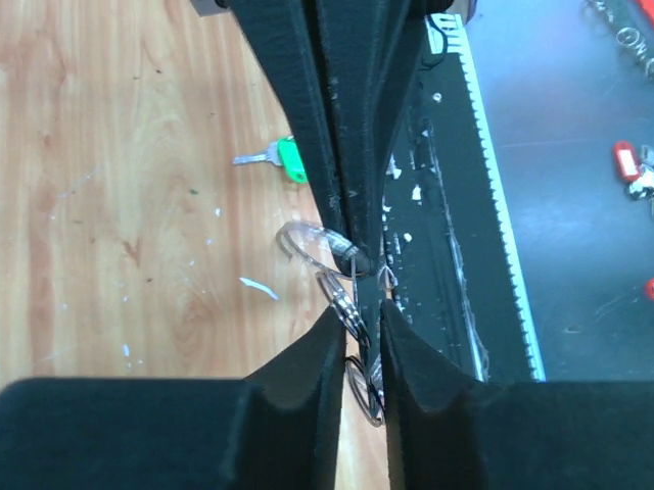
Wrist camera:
- The point at (280,43) and the point at (320,439): distance?
1: 30 cm
2: 7 cm
3: 60 cm
4: 15 cm
- 2
- The point at (431,47) and the point at (165,366): distance?
1: 69 cm
2: 39 cm
- 2
- The point at (533,371) and the point at (523,297): distance?
1: 3 cm
2: 7 cm
- 2
- What depth does the camera see the point at (280,43) at?
1: 27 cm
2: 12 cm
3: 8 cm
4: 18 cm
- 3
- Please tell me whether the point at (320,439) or the point at (533,371) is farther from the camera.
1: the point at (533,371)
2: the point at (320,439)
- 1
- Let me know the depth of the point at (523,297).
1: 40 cm
2: 23 cm
- 1
- Could you estimate how far the point at (431,47) is from the camera?
1: 316 cm
2: 45 cm
3: 165 cm
4: 86 cm
- 2
